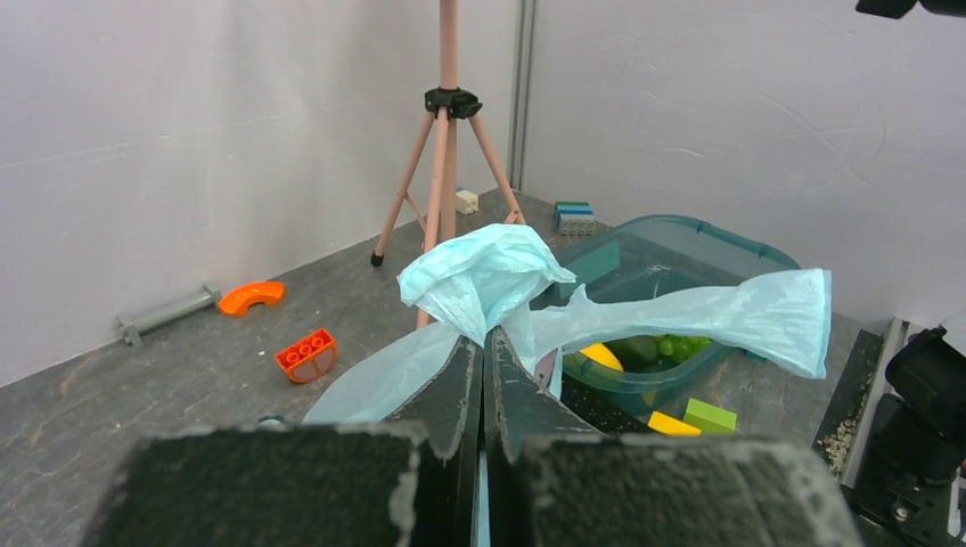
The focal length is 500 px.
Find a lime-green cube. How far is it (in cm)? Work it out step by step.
Pixel: (715, 421)
Endpoints: (686, 411), (735, 429)
Apparent span = √((735 - 686)² + (429 - 411)²) = 52 px
True span ≈ 5.1 cm
Distance from the camera = focal length · true span / apparent span = 500 · 5.1 / 52 = 49.0 cm
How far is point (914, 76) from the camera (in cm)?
61.8
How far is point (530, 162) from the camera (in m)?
1.08
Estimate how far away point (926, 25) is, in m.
0.59
